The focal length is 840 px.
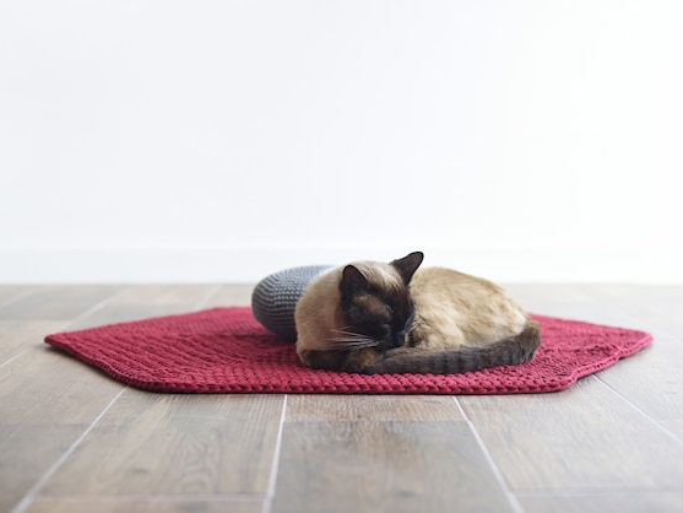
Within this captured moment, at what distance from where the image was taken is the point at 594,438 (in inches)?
66.9

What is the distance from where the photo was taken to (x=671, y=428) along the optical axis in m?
1.77

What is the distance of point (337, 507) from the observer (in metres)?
1.36

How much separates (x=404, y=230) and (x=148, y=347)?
68.0 inches

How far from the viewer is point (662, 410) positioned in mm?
1905

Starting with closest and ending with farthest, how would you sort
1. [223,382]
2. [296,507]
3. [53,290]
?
[296,507]
[223,382]
[53,290]

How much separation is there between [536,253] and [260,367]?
6.89ft

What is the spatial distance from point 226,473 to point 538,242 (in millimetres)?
2739

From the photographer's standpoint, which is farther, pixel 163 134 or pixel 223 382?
pixel 163 134

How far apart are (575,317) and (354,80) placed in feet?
4.88

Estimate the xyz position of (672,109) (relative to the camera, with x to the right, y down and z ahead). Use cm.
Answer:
(154, -68, 387)

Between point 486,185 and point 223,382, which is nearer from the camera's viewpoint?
point 223,382

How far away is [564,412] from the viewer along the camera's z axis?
1869 mm

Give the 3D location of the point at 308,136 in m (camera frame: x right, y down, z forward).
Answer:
(-0.15, -0.55, 3.85)

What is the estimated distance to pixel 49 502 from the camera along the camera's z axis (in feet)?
4.53

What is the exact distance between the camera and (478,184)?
388 cm

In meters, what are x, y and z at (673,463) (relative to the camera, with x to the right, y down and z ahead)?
(0.62, 0.39, 1.57)

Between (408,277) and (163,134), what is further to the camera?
(163,134)

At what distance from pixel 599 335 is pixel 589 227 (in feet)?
4.53

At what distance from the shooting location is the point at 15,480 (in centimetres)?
147

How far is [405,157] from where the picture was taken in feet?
12.7

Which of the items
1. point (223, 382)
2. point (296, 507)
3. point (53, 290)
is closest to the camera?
point (296, 507)

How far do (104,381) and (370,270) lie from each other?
2.42ft
